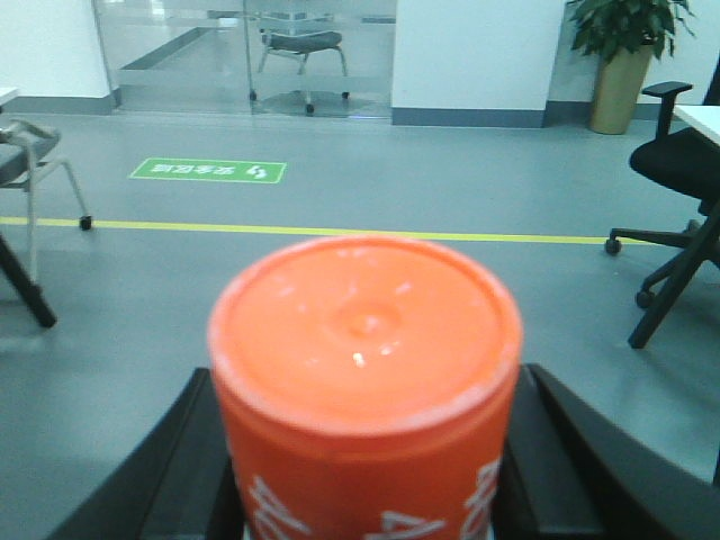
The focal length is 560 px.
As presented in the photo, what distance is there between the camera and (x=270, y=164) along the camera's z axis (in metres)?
3.07

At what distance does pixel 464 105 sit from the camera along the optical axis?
354.8 centimetres

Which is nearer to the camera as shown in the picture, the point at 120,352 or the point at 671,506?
the point at 671,506

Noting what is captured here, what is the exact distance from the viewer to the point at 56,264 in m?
2.14

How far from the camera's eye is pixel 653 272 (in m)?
2.04

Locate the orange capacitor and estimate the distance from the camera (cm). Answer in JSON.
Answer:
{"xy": [365, 370], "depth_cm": 7.5}

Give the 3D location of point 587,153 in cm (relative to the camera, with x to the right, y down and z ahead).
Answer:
(130.7, -55.6, 323.6)

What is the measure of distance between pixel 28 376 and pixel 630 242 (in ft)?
7.07

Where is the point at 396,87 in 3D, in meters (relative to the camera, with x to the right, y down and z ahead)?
(0.229, -1.026, 3.526)

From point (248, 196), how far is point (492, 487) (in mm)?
2713

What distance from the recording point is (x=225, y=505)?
80 mm

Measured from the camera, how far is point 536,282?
2.01 metres

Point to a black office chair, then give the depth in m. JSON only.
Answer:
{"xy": [675, 180], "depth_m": 1.678}

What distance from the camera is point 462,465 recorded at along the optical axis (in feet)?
0.24

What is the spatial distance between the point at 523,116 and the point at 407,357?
146.47 inches

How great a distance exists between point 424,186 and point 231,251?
109.7 centimetres

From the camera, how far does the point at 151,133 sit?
3.53m

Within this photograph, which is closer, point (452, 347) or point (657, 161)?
point (452, 347)
